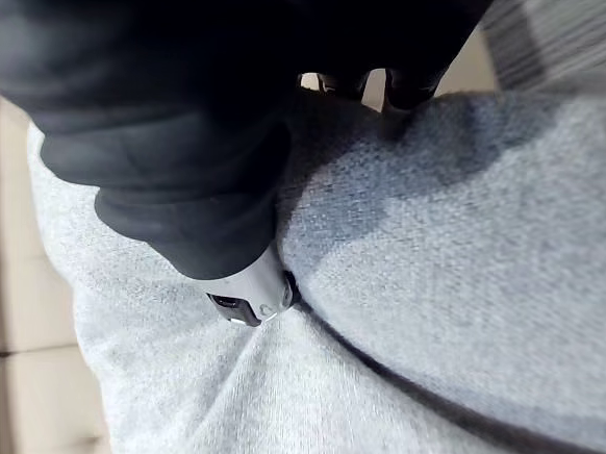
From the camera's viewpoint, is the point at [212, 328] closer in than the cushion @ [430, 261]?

No

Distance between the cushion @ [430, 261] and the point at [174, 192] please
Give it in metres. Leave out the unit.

0.067

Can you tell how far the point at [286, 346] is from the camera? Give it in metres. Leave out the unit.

0.108

